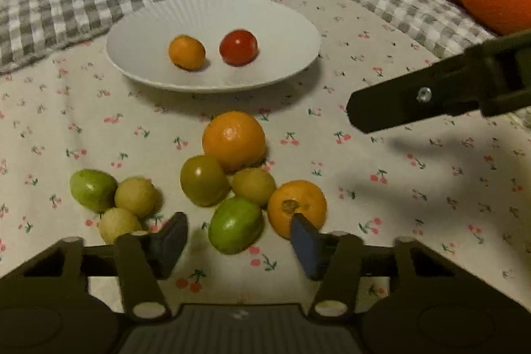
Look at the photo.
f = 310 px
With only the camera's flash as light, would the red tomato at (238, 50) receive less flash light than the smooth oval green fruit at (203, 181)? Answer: Yes.
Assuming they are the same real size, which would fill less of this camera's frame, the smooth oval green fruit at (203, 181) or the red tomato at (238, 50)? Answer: The red tomato.
